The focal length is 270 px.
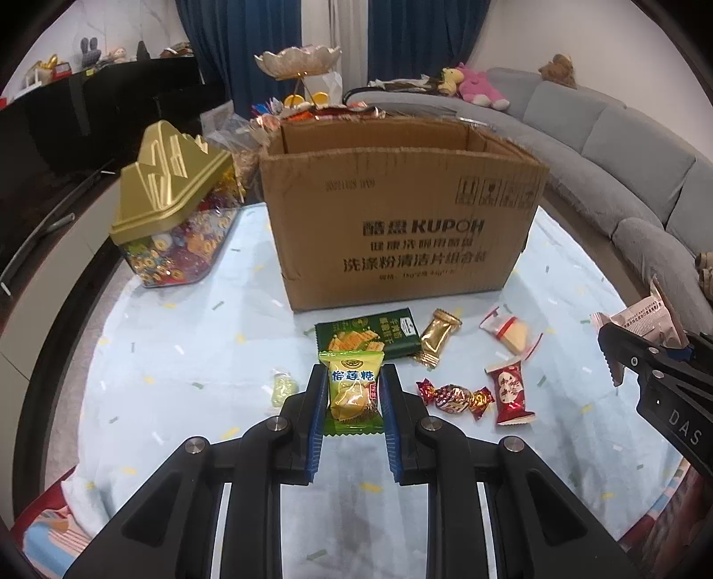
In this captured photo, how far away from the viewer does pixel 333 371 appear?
11.5 cm

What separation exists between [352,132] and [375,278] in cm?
17.0

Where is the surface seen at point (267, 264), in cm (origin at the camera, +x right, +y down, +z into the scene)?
(-10.2, -4.5, 31.2)

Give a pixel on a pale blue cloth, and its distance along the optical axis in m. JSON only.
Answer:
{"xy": [187, 338], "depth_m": 0.241}

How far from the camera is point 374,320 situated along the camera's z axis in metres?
0.240

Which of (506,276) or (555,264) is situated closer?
(506,276)

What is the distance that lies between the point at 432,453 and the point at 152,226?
309 mm

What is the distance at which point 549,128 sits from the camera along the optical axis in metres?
1.198

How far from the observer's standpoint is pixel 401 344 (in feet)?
0.708

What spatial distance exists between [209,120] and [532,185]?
0.534m

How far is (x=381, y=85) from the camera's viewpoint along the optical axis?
1.581 metres

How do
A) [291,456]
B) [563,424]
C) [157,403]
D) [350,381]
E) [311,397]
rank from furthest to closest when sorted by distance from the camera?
[157,403] → [563,424] → [350,381] → [311,397] → [291,456]

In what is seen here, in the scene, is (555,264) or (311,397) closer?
(311,397)

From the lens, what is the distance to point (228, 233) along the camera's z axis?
363 mm

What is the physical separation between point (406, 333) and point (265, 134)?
428mm

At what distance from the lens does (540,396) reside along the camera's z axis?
0.627 feet

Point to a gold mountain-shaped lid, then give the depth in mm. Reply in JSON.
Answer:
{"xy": [174, 209], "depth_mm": 228}

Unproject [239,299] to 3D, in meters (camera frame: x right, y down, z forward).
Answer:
(-0.122, -0.003, 0.275)

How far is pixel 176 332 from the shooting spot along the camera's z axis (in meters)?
0.246
